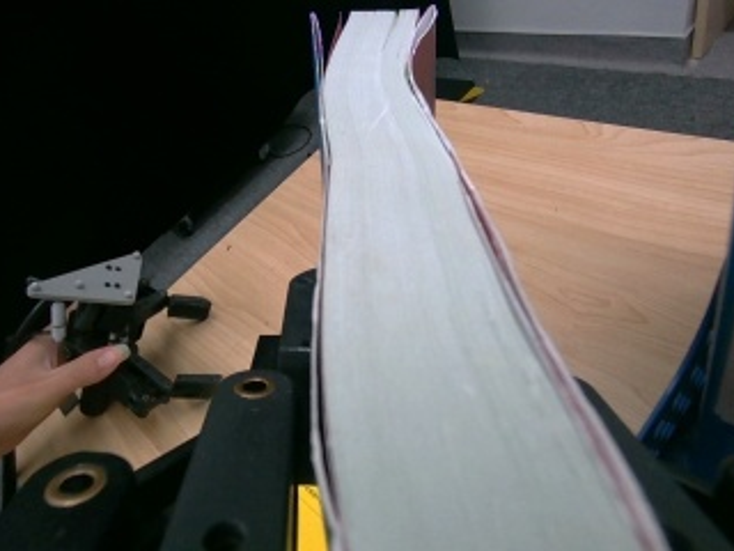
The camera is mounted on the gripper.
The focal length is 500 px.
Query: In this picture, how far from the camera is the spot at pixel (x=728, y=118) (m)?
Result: 1.24 m
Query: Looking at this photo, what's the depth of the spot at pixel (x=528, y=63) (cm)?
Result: 167 cm
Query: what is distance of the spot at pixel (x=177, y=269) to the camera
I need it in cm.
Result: 156 cm
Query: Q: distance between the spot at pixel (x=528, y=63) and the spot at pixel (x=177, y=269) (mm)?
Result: 1329 mm
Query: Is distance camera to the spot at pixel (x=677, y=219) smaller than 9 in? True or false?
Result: false
